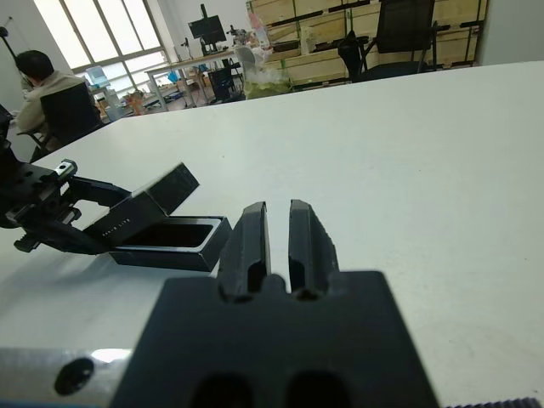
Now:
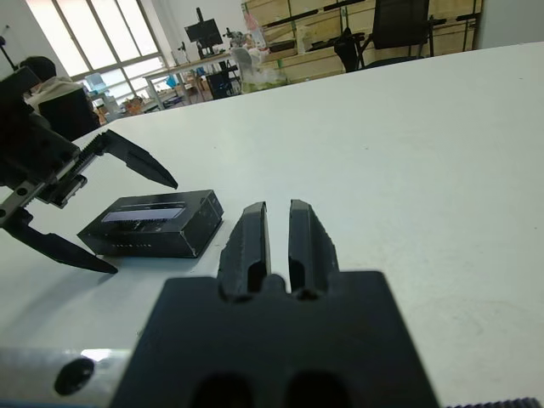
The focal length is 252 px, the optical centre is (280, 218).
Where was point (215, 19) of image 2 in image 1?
[219, 16]
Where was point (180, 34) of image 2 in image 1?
[183, 29]
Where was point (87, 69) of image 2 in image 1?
[88, 61]
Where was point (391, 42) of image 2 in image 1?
[394, 46]
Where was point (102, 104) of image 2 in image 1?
[103, 98]
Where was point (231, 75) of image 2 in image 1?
[234, 72]
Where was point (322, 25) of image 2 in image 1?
[326, 27]
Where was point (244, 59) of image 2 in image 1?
[247, 57]
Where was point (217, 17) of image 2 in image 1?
[221, 14]
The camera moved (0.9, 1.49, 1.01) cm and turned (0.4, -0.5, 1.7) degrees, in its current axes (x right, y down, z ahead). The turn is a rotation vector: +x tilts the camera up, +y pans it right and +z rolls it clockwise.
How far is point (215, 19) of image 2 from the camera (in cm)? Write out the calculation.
Match in image 1: (219, 16)
Lens distortion: small
With the camera's turn undone = (219, 16) rotated by (-0.4, 0.5, -1.7) degrees = (216, 21)
Disparity in y = 21 - 19 = 2 px, too small to triangulate
Estimated depth ≈ 348.7 cm
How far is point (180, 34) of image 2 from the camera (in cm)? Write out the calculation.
Match in image 1: (183, 29)
Lens distortion: small
With the camera's turn undone = (183, 29) rotated by (-0.4, 0.5, -1.7) degrees = (181, 35)
Disparity in x = 181 - 180 = 1 px, too small to triangulate
Estimated depth ≈ 390.3 cm
